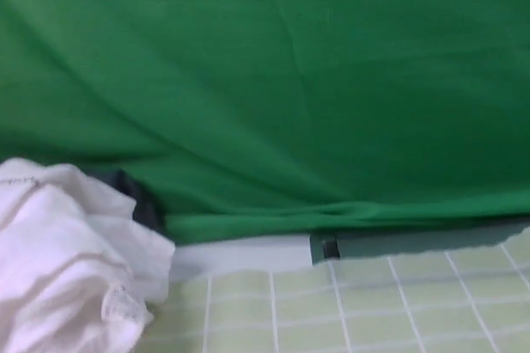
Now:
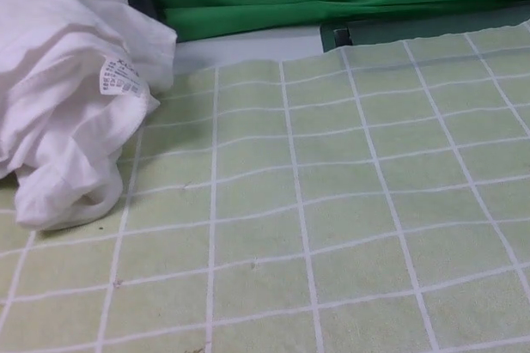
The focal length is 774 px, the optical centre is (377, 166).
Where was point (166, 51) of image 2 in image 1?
[163, 263]
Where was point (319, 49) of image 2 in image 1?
[309, 261]
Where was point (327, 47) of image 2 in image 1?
[316, 259]
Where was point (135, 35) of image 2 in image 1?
[136, 250]
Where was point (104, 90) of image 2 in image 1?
[105, 317]
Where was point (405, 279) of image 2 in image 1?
out of view
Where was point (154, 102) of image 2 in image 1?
[149, 317]
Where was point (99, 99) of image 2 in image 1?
[98, 321]
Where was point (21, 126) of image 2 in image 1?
[22, 348]
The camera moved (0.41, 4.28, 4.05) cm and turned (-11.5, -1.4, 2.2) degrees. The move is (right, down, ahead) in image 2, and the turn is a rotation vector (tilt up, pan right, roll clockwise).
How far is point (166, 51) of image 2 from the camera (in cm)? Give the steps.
In image 1: (163, 263)
Lens distortion: small
Without the rotation = (163, 263) rotated by (11.5, 1.4, -2.2) degrees = (185, 115)
Parallax in y = 115 - 51 = 64 px
Pixels from centre = 115 - 166 = -51 px
Depth = (focal length * move down - pixels from centre * move ahead) / parallax = (774 * 4.28 - (-51) * 4.05) / 64 = (3312.72 - (-206.55)) / 64 = 3519.27 / 64 = 55.0 cm
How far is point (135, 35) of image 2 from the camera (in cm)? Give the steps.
In image 1: (136, 250)
Lens distortion: small
Without the rotation = (136, 250) rotated by (11.5, 1.4, -2.2) degrees = (158, 103)
Parallax in y = 103 - 35 = 68 px
Pixels from centre = 103 - 166 = -63 px
Depth = (focal length * move down - pixels from centre * move ahead) / parallax = (774 * 4.28 - (-63) * 4.05) / 68 = (3312.72 - (-255.15)) / 68 = 3567.87 / 68 = 52.5 cm
